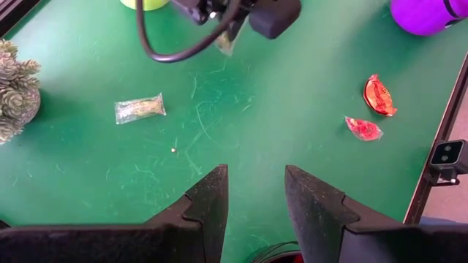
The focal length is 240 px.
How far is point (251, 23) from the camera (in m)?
0.274
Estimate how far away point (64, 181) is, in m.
0.347
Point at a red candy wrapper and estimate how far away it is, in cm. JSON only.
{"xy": [377, 98], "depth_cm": 40.2}
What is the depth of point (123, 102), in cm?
37.9
